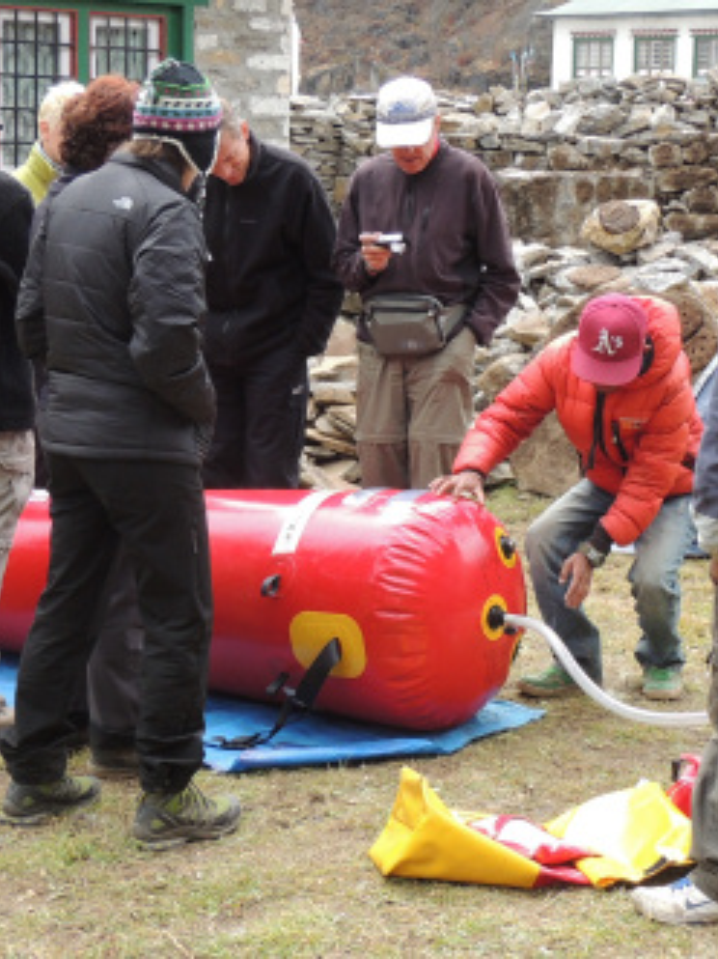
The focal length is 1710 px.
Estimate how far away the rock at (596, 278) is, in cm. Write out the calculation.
Opposite edges: (567, 279), (620, 270)
Actual size ~ 35.2 cm
Size in the image = sqrt((620 - 567)**2 + (279 - 270)**2) = 54 px
Depth = focal length * actual size / size in the image = 1710 * 35.2 / 54 = 1114.7 cm
